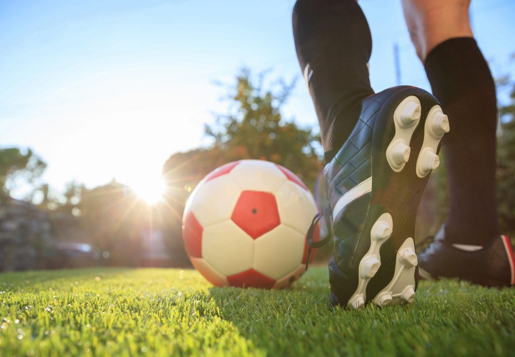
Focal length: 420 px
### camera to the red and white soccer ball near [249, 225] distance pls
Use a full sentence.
The z-distance from the camera to the red and white soccer ball near [249, 225] is 71.0 cm.

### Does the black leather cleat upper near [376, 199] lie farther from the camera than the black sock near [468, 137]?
No

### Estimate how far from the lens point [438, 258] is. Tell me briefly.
The scene depth at point [438, 258] is 67.6 cm.

